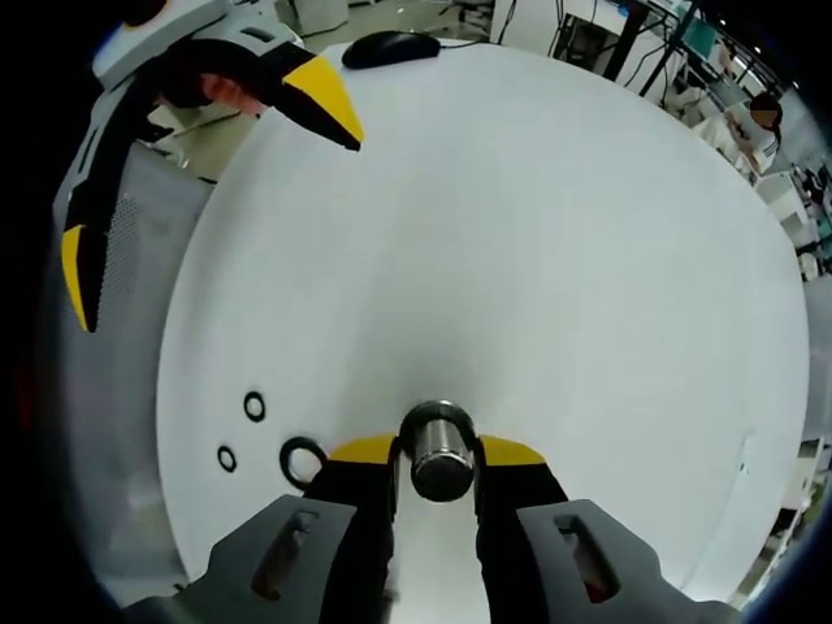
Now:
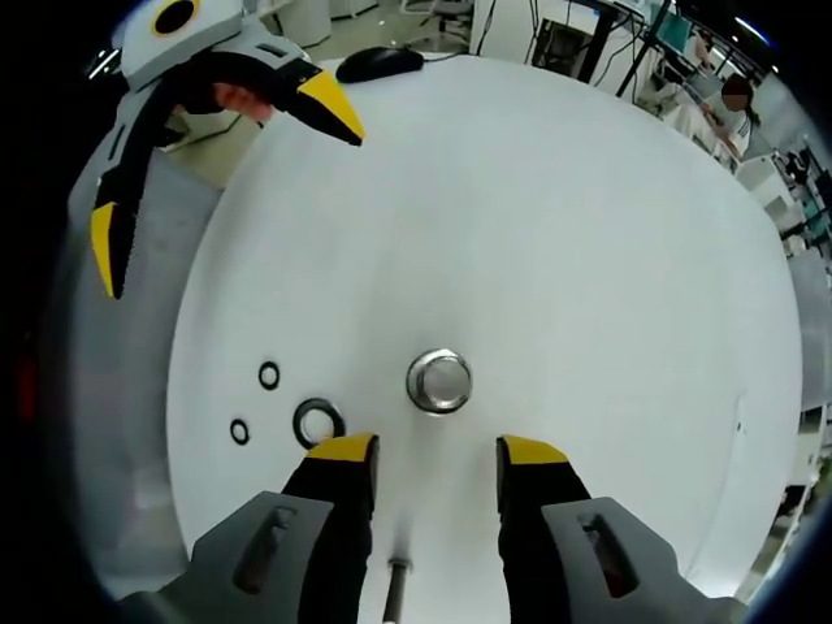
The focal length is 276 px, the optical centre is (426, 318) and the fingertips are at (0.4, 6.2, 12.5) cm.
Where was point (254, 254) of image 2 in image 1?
[241, 263]
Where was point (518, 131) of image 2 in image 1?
[539, 131]
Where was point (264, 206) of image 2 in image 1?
[254, 208]
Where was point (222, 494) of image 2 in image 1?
[212, 515]
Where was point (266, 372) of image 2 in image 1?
[252, 402]
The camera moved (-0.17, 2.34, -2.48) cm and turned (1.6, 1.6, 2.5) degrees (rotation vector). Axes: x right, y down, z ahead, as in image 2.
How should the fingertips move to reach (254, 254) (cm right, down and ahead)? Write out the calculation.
Match in image 1: (241, 263)
Lens distortion: too large to triangulate
Depth by eye ≈ 18.0 cm
Right of the camera ≈ -13.3 cm
Down from the camera ≈ -5.0 cm
From the fingertips = (right, down, depth) - fingertips = (-13.3, -5.0, 18.0) - (0.4, 6.2, 12.5) = (-13.7, -11.2, 5.5) cm
Between the fingers? no
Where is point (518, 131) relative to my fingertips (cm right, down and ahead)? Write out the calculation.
Match in image 1: (539, 131)
Lens distortion: too large to triangulate
Depth by eye ≈ 20.7 cm
Right of the camera ≈ 8.7 cm
Down from the camera ≈ -17.6 cm
From the fingertips = (right, down, depth) - fingertips = (8.7, -17.6, 20.7) - (0.4, 6.2, 12.5) = (8.3, -23.8, 8.2) cm
Between the fingers? no
